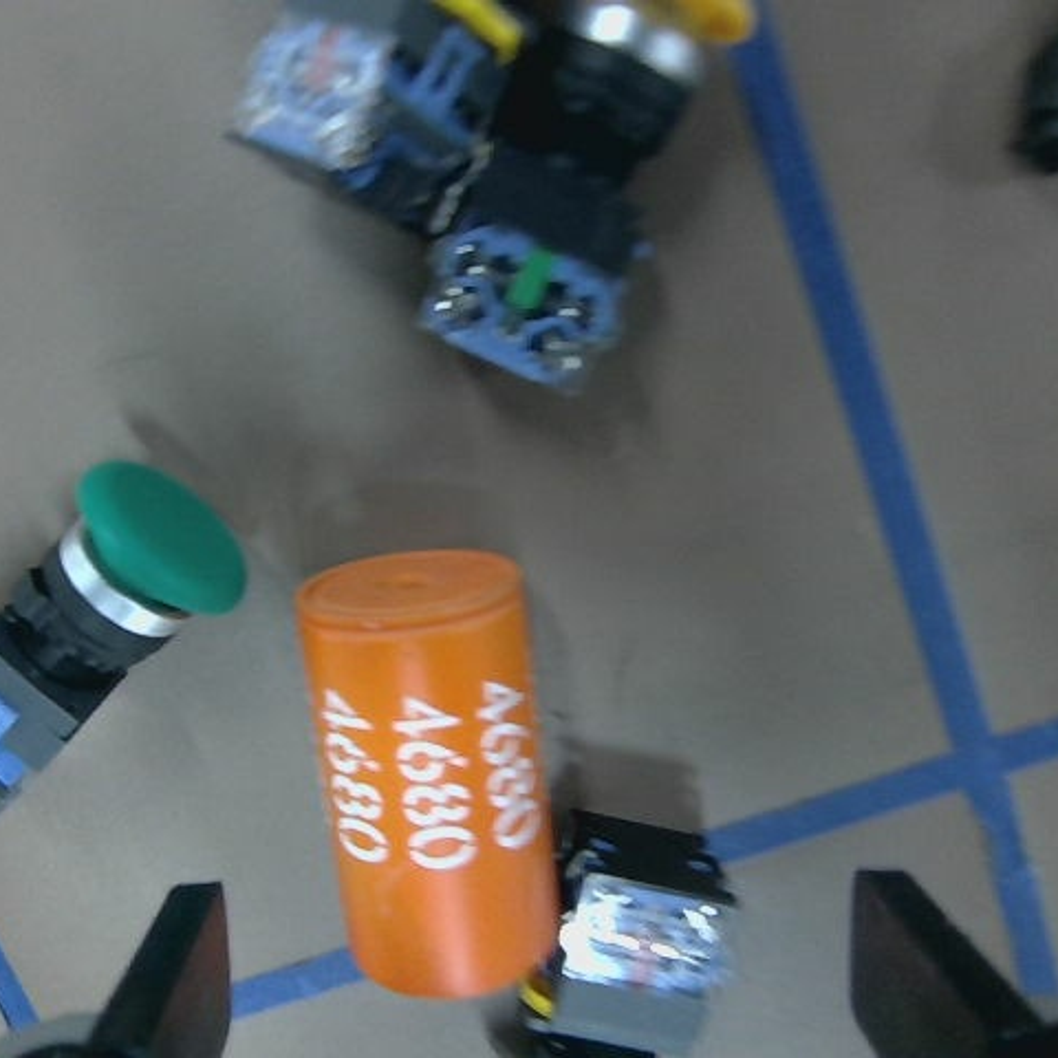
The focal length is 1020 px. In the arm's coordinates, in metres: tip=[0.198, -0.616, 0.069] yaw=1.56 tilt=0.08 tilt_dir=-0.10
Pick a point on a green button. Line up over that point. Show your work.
Green button: at (164, 545)
Spot straight below the gripper: (518, 794)
Gap right in the image ~ -0.067 m
Gap up in the image ~ 0.049 m
Image right, in the arm's axes = (cos(yaw), sin(yaw)) = (cos(1.56), sin(1.56)) = (0.011, 1.000)
Image up, in the arm's axes = (-sin(yaw), cos(yaw)) = (-1.000, 0.011)
Move = gap right * image right + gap up * image up = -0.067 * (0.011, 1.000) + 0.049 * (-1.000, 0.011) = (-0.050, -0.066) m
Goal = tip + move = (0.198, -0.616) + (-0.050, -0.066) = (0.148, -0.682) m
Length of the move = sqrt((-0.050)**2 + (-0.066)**2) = 0.083 m
Lined up already (within 0.02 m)? 0.083 >= 0.02, so no
